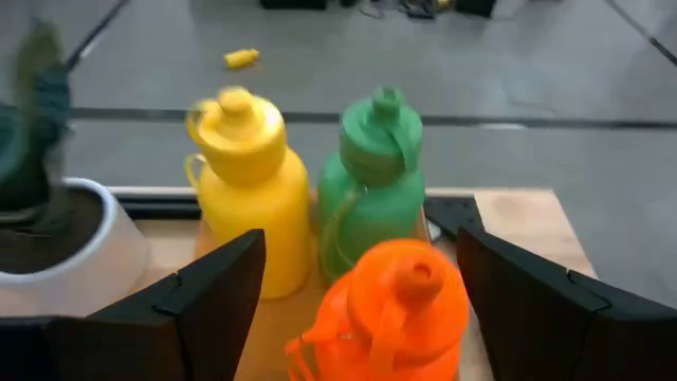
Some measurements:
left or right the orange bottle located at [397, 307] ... right
